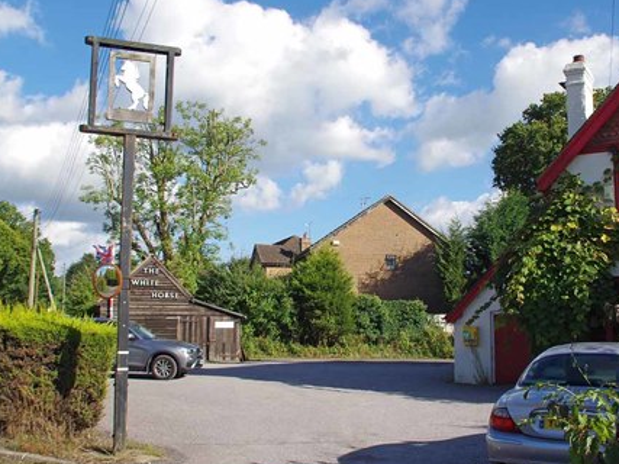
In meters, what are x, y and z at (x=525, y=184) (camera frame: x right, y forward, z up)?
(13.81, 47.35, 3.01)

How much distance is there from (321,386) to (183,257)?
30.3 m

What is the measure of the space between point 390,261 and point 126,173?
40.6m

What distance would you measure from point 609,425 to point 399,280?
151 feet

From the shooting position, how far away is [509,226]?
38.0 meters

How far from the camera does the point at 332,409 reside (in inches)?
558

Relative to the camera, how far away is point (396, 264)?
49.4m

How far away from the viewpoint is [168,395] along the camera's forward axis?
1633 centimetres

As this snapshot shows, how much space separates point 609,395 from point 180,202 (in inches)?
1831

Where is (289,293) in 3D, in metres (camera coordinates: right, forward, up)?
(-0.93, 35.15, -2.87)

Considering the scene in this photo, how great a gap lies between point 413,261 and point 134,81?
4058 cm

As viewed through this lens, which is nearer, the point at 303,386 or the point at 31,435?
the point at 31,435

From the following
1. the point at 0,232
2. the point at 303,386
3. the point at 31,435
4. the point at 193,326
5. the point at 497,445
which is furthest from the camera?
the point at 0,232

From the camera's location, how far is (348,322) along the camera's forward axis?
114ft

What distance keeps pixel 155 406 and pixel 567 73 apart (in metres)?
13.0

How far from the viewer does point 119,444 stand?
9229 millimetres

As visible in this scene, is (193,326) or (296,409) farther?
(193,326)

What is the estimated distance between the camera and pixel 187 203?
161 feet

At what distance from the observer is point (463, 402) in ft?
49.9

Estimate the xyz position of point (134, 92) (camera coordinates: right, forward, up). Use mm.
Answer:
(-2290, 10044, 1833)

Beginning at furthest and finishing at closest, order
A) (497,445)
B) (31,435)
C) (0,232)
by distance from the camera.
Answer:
(0,232) > (31,435) > (497,445)

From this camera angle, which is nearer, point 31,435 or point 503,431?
point 503,431

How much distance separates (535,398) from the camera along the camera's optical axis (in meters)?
6.96
